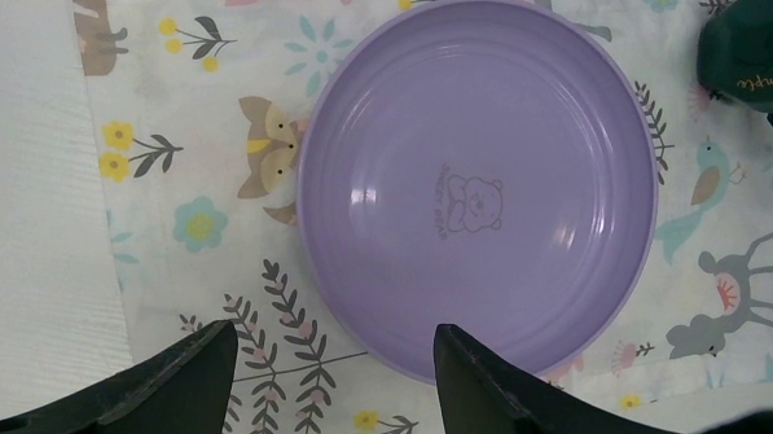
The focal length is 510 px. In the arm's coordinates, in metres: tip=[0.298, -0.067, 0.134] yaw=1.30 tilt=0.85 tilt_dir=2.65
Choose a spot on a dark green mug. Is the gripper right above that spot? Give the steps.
Dark green mug: pixel (739, 47)
Where the gripper would land: (288, 294)
Gap right in the image ≈ 0.235 m
Gap up in the image ≈ 0.131 m
Image right, in the arm's axes = (cos(yaw), sin(yaw)) = (cos(1.30), sin(1.30)) = (0.267, 0.964)
Image up, in the arm's axes = (-sin(yaw), cos(yaw)) = (-0.964, 0.267)
Move = gap right × image right + gap up × image up = 0.235 × (0.267, 0.964) + 0.131 × (-0.964, 0.267) = (-0.064, 0.262) m
New position = tip + move = (0.298, -0.067) + (-0.064, 0.262) = (0.234, 0.195) m
Length of the move = √((-0.064)² + 0.262²) = 0.270 m
Lined up (within 0.02 m)? 0.270 ≥ 0.02, so no
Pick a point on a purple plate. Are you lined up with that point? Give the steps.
Purple plate: pixel (478, 189)
Where the gripper would land: (288, 294)
Gap right in the image ≈ 0.103 m
Gap up in the image ≈ 0.056 m
Image right, in the arm's axes = (cos(yaw), sin(yaw)) = (cos(1.30), sin(1.30)) = (0.267, 0.964)
Image up, in the arm's axes = (-sin(yaw), cos(yaw)) = (-0.964, 0.267)
Move = gap right × image right + gap up × image up = 0.103 × (0.267, 0.964) + 0.056 × (-0.964, 0.267) = (-0.026, 0.114) m
New position = tip + move = (0.298, -0.067) + (-0.026, 0.114) = (0.272, 0.047) m
Length of the move = √((-0.026)² + 0.114²) = 0.117 m
Lined up (within 0.02 m)? 0.117 ≥ 0.02, so no
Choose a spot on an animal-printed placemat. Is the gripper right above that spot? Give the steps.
Animal-printed placemat: pixel (190, 150)
Where the gripper would land: (288, 294)
Gap right in the image ≈ -0.047 m
Gap up in the image ≈ 0.071 m
Image right, in the arm's axes = (cos(yaw), sin(yaw)) = (cos(1.30), sin(1.30)) = (0.267, 0.964)
Image up, in the arm's axes = (-sin(yaw), cos(yaw)) = (-0.964, 0.267)
Move = gap right × image right + gap up × image up = -0.047 × (0.267, 0.964) + 0.071 × (-0.964, 0.267) = (-0.081, -0.026) m
New position = tip + move = (0.298, -0.067) + (-0.081, -0.026) = (0.217, -0.093) m
Length of the move = √((-0.081)² + (-0.026)²) = 0.085 m
Lined up (within 0.02 m)? 0.085 ≥ 0.02, so no
